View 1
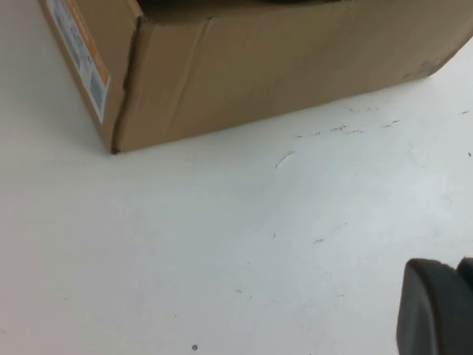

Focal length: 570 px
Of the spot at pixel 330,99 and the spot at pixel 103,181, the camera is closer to the spot at pixel 103,181.
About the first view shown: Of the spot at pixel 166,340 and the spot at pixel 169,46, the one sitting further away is the spot at pixel 166,340.
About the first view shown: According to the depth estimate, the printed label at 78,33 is 35.8 cm from the camera.
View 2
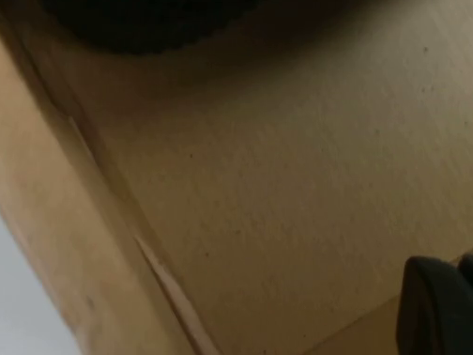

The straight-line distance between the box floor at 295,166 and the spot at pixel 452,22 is 8.8 cm.
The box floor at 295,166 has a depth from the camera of 22.1 cm.
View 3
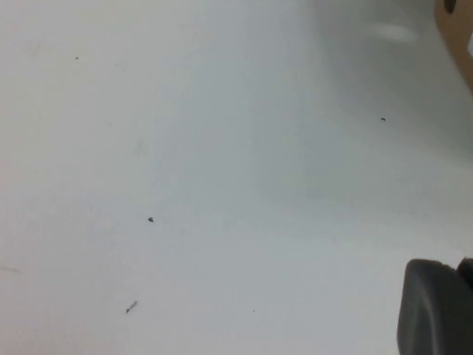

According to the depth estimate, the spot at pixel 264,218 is 30.1 cm from the camera.
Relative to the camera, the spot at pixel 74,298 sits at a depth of 25.2 cm.
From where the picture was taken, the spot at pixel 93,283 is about 25.9 cm away.
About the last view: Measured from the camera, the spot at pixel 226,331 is 24.8 cm away.
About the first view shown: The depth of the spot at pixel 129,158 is 39.3 cm.
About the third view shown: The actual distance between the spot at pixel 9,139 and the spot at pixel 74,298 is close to 12.0 cm.
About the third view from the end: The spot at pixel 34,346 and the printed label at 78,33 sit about 18.9 cm from each other.
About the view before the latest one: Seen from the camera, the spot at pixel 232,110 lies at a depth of 22.0 cm.
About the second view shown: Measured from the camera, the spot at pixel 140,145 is 21.4 cm away.
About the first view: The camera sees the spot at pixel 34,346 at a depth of 31.6 cm.
